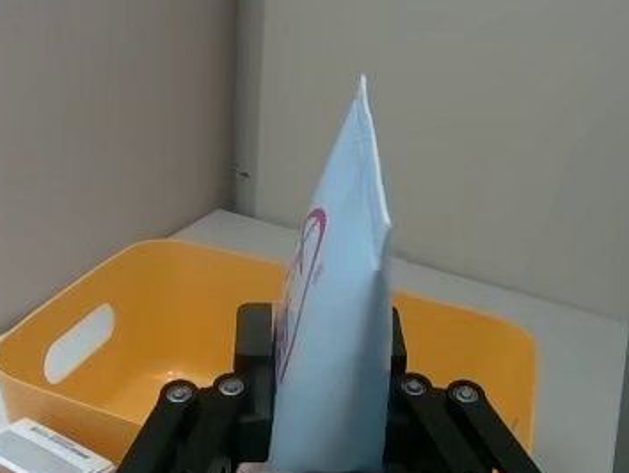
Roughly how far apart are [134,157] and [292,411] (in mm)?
615

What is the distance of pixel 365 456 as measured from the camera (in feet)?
0.451

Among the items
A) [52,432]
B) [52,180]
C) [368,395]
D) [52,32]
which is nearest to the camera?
[368,395]

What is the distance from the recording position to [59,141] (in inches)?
24.23

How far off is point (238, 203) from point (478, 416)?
2.574 ft

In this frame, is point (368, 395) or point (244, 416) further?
point (244, 416)

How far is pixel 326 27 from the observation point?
762 millimetres

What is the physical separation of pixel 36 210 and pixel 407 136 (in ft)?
1.279

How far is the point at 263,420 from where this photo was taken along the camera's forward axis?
0.151m

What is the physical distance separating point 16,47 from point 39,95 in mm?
48

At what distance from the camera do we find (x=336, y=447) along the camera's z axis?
0.445 ft

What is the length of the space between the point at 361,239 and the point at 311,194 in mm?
727

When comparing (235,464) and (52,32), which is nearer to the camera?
(235,464)

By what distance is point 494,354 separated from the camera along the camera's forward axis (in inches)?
18.61

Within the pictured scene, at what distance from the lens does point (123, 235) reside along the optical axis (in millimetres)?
739

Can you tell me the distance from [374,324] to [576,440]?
0.504m

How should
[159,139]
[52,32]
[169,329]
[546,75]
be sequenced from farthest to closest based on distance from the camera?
[159,139]
[546,75]
[52,32]
[169,329]

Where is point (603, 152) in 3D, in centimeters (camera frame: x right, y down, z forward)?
(27.8, -8.1, 68.2)

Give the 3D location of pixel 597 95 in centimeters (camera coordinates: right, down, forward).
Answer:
(26.6, -13.3, 66.5)

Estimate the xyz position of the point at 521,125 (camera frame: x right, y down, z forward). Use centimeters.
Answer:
(20.6, -11.1, 70.7)

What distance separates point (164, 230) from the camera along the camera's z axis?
80.9 centimetres

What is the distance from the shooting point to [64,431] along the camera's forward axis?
1.159 ft
